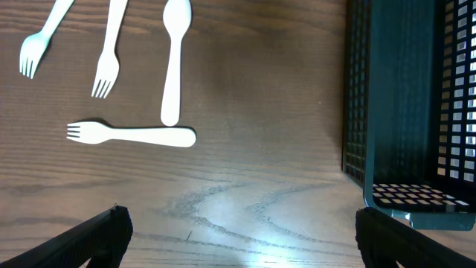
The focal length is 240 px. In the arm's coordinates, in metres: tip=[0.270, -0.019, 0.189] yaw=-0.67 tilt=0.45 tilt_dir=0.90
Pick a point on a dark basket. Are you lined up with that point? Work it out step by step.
Dark basket: at (409, 159)
Spot straight below the gripper: (238, 161)
Error right in the image ≈ 0.208 m
Error up in the image ≈ 0.004 m
Image right, in the arm's axes = (cos(yaw), sin(yaw)) = (cos(-0.67), sin(-0.67)) = (0.784, -0.621)
Image up, in the arm's axes = (-sin(yaw), cos(yaw)) = (0.621, 0.784)
Move = error right · image right + error up · image up = 0.208 · (0.784, -0.621) + 0.004 · (0.621, 0.784) = (0.166, -0.126) m
New position = tip + move = (0.270, -0.019) + (0.166, -0.126) = (0.436, -0.145) m
Length of the move = √(0.166² + (-0.126)²) = 0.208 m
Lined up (within 0.02 m)? 0.208 ≥ 0.02, so no
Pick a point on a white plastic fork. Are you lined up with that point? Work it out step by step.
White plastic fork: at (86, 132)
Spot straight below the gripper: (238, 161)
Error right in the image ≈ -0.188 m
Error up in the image ≈ 0.034 m
Image right, in the arm's axes = (cos(yaw), sin(yaw)) = (cos(-0.67), sin(-0.67)) = (0.784, -0.621)
Image up, in the arm's axes = (-sin(yaw), cos(yaw)) = (0.621, 0.784)
Move = error right · image right + error up · image up = -0.188 · (0.784, -0.621) + 0.034 · (0.621, 0.784) = (-0.126, 0.143) m
New position = tip + move = (0.270, -0.019) + (-0.126, 0.143) = (0.144, 0.124) m
Length of the move = √((-0.126)² + 0.143²) = 0.191 m
Lined up (within 0.02 m)? 0.191 ≥ 0.02, so no
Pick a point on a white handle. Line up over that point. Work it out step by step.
White handle: at (171, 100)
Spot straight below the gripper: (238, 161)
Error right in the image ≈ -0.082 m
Error up in the image ≈ 0.075 m
Image right, in the arm's axes = (cos(yaw), sin(yaw)) = (cos(-0.67), sin(-0.67)) = (0.784, -0.621)
Image up, in the arm's axes = (-sin(yaw), cos(yaw)) = (0.621, 0.784)
Move = error right · image right + error up · image up = -0.082 · (0.784, -0.621) + 0.075 · (0.621, 0.784) = (-0.018, 0.110) m
New position = tip + move = (0.270, -0.019) + (-0.018, 0.110) = (0.252, 0.091) m
Length of the move = √((-0.018)² + 0.110²) = 0.111 m
Already lined up (within 0.02 m)? 0.111 ≥ 0.02, so no
